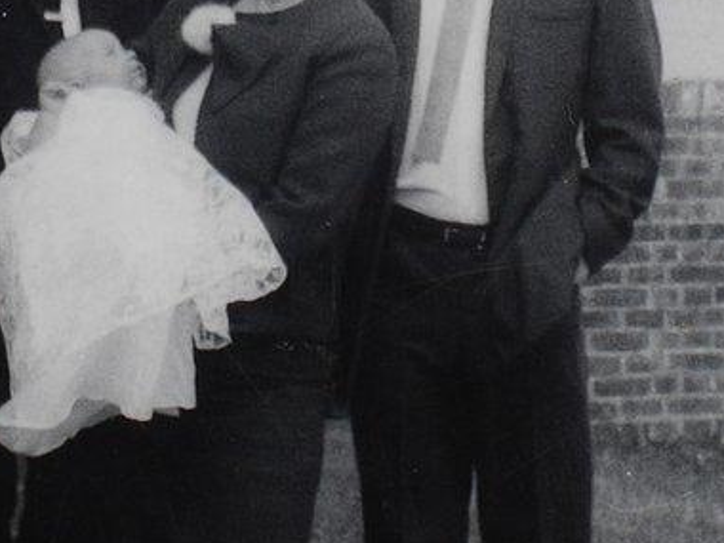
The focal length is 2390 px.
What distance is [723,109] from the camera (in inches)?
408

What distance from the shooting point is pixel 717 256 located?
34.0 feet

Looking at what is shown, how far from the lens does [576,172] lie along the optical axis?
4.46 metres

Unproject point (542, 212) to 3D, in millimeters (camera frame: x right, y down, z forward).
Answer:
(321, -105, 4306)

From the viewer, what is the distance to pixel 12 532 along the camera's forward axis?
4310 mm

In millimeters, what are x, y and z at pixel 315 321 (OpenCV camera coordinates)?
(-77, 81, 3932)

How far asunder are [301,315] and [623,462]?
6000 mm

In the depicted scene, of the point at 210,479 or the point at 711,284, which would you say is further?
the point at 711,284

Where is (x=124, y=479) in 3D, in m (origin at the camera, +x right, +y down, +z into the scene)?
(-0.40, 0.35, 4.01)

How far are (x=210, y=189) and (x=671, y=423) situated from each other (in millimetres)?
6808

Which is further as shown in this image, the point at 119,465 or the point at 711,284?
the point at 711,284

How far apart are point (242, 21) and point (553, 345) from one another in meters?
0.93

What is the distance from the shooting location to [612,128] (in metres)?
4.39

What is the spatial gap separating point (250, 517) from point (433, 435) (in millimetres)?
621

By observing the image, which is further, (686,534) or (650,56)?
(686,534)

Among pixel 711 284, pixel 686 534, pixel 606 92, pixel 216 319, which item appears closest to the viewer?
pixel 216 319

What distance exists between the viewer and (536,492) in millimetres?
4447

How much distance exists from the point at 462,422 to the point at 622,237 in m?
0.45

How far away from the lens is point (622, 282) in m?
10.2

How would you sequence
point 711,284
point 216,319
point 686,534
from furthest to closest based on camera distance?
point 711,284
point 686,534
point 216,319

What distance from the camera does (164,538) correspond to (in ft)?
13.1

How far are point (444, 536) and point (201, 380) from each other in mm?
779

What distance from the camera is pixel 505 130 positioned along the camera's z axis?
4329 millimetres
